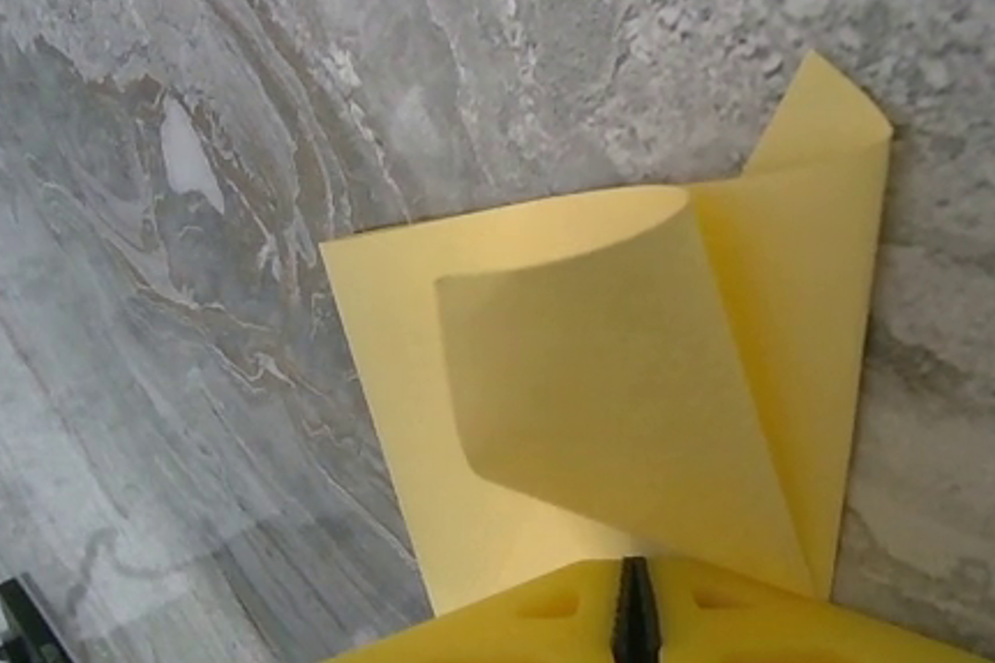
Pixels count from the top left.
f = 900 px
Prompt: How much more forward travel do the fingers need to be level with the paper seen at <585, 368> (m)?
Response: 0.006 m.

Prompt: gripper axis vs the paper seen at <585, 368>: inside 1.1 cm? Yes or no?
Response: No.

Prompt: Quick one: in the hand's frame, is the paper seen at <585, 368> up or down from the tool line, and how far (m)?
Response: Up 0.024 m.

